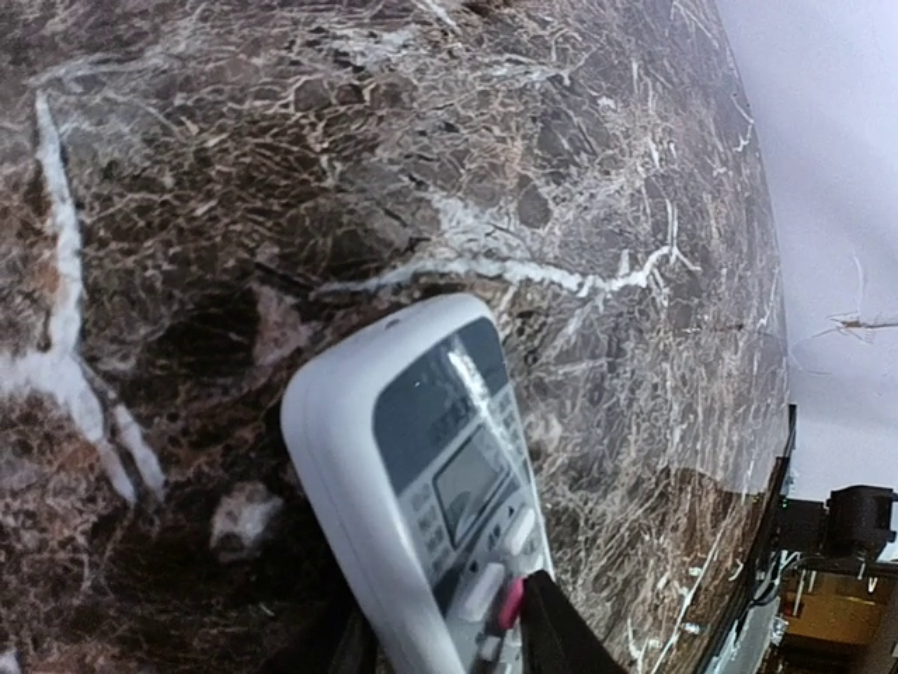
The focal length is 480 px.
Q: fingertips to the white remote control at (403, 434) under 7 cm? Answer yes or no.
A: yes
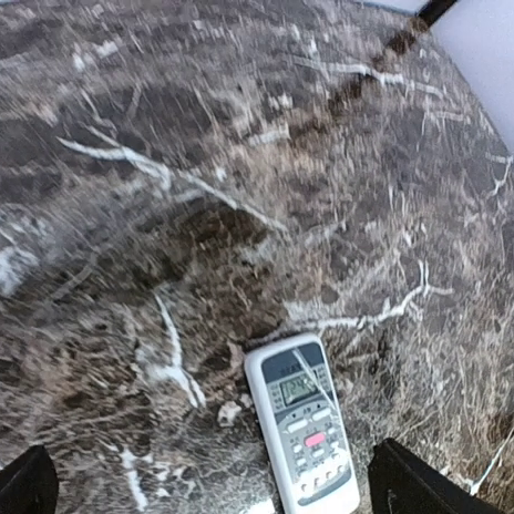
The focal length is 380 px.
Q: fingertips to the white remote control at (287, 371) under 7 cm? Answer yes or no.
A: no
